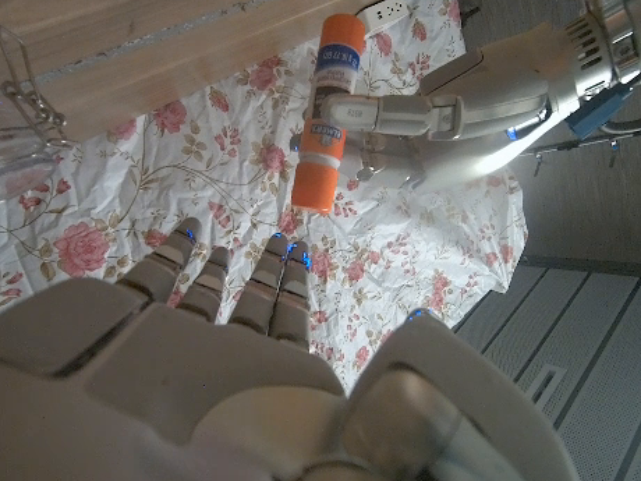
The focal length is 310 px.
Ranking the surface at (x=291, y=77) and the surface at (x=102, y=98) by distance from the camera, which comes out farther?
surface at (x=291, y=77)
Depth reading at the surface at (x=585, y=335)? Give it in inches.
64.6
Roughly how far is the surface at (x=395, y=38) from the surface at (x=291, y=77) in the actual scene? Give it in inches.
12.3
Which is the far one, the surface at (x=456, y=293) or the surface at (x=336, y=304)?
surface at (x=456, y=293)
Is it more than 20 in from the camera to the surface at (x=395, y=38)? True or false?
true
